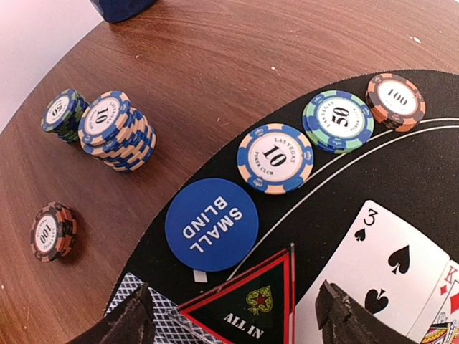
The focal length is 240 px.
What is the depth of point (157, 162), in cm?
14.8
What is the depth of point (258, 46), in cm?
17.4
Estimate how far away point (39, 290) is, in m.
0.13
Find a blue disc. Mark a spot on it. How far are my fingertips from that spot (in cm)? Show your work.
Where the fingertips would meet: at (236, 300), depth ≈ 9.2 cm
Blue disc: at (212, 215), depth ≈ 12.0 cm
Forward = object depth - fingertip depth = 12.0 - 9.2 = 2.8 cm
Right of the fingertips ≈ -1.2 cm
Down from the fingertips ≈ -3.2 cm
Distance = √(forward² + right² + down²) = √(2.8² + (-1.2)² + (-3.2)²) = 4.4 cm
